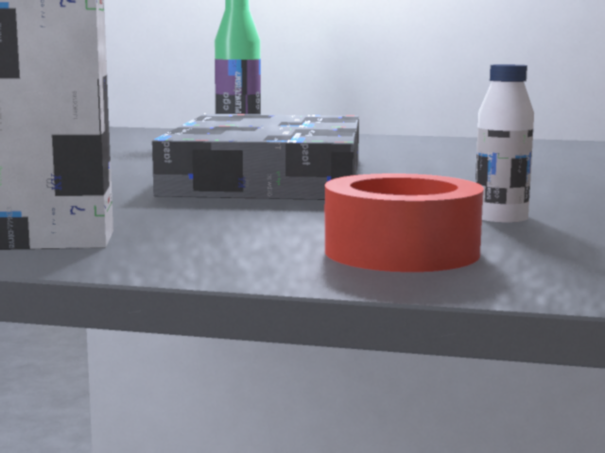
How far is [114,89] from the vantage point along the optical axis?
1.45 metres

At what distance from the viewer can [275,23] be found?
1.38 meters

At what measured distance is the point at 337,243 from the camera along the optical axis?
63.3 cm

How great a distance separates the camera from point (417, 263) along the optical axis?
2.000 feet

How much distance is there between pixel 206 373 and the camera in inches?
59.88

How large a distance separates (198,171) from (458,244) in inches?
12.76

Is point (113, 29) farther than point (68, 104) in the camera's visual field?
Yes

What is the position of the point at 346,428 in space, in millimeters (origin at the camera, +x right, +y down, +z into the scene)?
(70, 324, 1488)

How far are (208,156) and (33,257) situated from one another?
25.2cm

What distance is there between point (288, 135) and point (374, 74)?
1.616 ft

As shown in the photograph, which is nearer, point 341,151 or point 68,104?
point 68,104

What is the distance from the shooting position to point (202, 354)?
1.51 metres

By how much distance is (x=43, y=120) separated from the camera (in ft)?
2.13

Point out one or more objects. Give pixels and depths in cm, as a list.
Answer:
- box [255,156]: 85.7 cm

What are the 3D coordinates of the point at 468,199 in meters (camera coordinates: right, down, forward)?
(0.110, -0.018, 0.616)

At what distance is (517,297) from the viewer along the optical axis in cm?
55.5

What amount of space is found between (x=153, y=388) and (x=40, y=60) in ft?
3.24

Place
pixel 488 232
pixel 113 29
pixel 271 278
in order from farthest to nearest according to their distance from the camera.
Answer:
1. pixel 113 29
2. pixel 488 232
3. pixel 271 278
